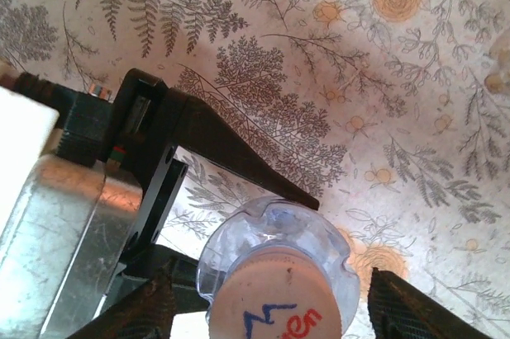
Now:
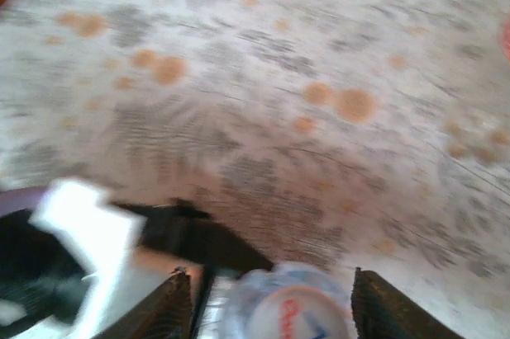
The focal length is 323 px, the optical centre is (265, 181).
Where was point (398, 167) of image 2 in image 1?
[425, 90]
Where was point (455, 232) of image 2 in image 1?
[459, 173]
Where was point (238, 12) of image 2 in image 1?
out of view
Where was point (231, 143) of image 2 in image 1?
[236, 19]
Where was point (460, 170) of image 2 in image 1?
[490, 107]
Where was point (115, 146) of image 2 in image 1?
out of view
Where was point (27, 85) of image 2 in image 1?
out of view
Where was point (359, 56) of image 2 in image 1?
out of view
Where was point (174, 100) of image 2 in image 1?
out of view
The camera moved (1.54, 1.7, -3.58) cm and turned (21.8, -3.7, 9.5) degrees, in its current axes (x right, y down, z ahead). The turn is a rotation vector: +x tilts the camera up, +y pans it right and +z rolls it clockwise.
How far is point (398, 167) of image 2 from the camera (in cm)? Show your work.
Same point in image 1: (425, 90)
Lens distortion: small
With the camera's turn undone = (425, 90) rotated by (-21.8, 3.7, -9.5) degrees = (436, 188)
Disparity in x = 436 - 398 = 38 px
Pixels from centre = 436 - 265 = 171 px
Depth = (focal length · move right - pixels from centre · move ahead) / disparity = (323 · 1.54 - 171 · (-3.58)) / 38 = (497.42 - (-612.18)) / 38 = 1109.6 / 38 = 29.2 cm
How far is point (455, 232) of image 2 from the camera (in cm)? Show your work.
Same point in image 1: (459, 173)
Lens distortion: small
With the camera's turn undone = (459, 173) rotated by (-21.8, 3.7, -9.5) degrees = (505, 265)
Disparity in x = 505 - 455 = 50 px
Pixels from centre = 505 - 265 = 240 px
Depth = (focal length · move right - pixels from centre · move ahead) / disparity = (323 · 1.54 - 240 · (-3.58)) / 50 = (497.42 - (-859.2)) / 50 = 1356.62 / 50 = 27.1 cm
